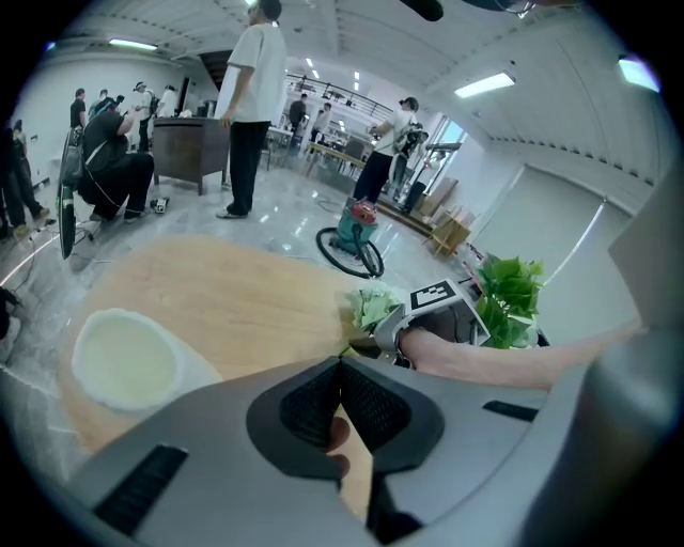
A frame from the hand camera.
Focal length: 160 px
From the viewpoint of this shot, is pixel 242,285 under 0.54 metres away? Yes.
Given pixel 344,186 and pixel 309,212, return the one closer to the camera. Pixel 309,212.
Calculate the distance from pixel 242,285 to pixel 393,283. 1.32 metres.
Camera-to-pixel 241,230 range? 1.14 metres.
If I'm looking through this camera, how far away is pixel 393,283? 1.43 metres.
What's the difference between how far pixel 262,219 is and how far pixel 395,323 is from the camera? 1.18 metres.
